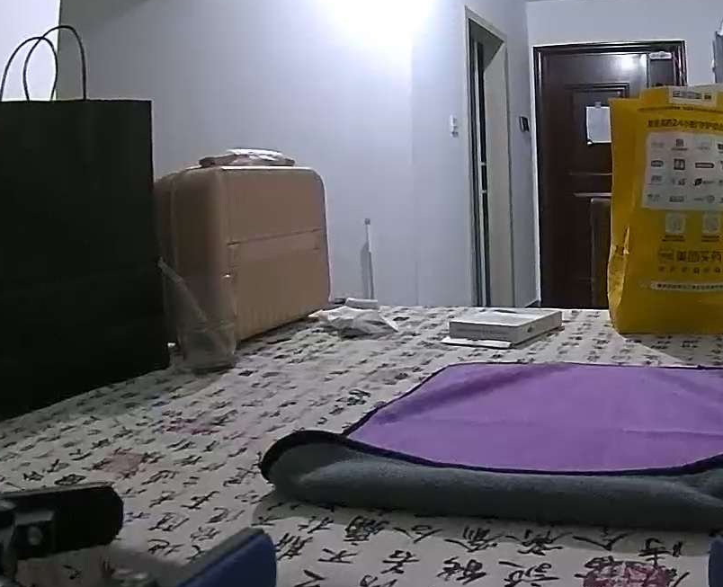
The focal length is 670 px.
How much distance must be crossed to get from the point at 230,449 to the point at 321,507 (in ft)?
0.463

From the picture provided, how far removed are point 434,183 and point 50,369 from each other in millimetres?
3052

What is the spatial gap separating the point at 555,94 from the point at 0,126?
4953 millimetres

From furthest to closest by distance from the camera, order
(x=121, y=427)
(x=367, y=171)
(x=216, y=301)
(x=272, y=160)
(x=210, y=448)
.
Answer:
(x=367, y=171), (x=272, y=160), (x=216, y=301), (x=121, y=427), (x=210, y=448)

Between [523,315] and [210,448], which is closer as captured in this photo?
[210,448]

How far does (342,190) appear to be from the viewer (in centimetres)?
347.1

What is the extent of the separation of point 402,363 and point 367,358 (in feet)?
0.180

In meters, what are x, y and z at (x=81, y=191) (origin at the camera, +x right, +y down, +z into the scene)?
(-0.322, -0.121, 0.710)

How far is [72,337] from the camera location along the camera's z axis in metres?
0.707

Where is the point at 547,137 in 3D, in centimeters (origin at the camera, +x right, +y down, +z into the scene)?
(142.4, -126.6, 506.8)

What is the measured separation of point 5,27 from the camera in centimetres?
262.4

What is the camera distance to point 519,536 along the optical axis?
1.073 ft

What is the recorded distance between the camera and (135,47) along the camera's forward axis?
403.0cm

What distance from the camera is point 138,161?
769 millimetres

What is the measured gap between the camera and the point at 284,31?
3535mm

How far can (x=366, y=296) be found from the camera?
11.442ft

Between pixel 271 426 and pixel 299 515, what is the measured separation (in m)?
0.175

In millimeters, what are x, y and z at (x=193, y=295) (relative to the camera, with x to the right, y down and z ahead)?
(-209, -1, 816)

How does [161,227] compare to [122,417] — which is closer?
[122,417]

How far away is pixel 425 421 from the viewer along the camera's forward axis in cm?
51.6

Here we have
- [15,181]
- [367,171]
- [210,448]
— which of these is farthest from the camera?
[367,171]

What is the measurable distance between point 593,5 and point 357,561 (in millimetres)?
5331

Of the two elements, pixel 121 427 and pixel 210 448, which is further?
pixel 121 427
